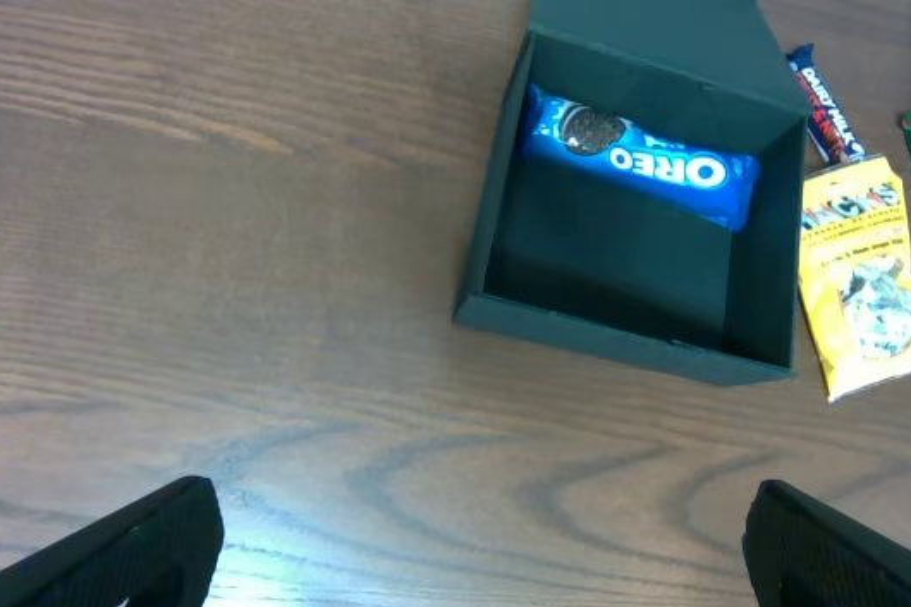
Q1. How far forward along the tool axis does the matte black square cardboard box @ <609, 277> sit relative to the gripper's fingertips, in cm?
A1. 30.4 centimetres

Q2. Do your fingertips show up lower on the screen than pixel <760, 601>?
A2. no

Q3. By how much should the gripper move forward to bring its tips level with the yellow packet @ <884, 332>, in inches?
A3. 11.1 inches

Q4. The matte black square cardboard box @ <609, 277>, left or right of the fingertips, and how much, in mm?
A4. right: 95 millimetres

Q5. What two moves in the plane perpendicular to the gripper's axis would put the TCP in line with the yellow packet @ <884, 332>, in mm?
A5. right: 293 millimetres and down: 118 millimetres

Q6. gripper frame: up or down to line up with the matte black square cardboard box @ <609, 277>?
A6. down

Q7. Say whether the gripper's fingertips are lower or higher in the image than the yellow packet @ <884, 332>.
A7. lower

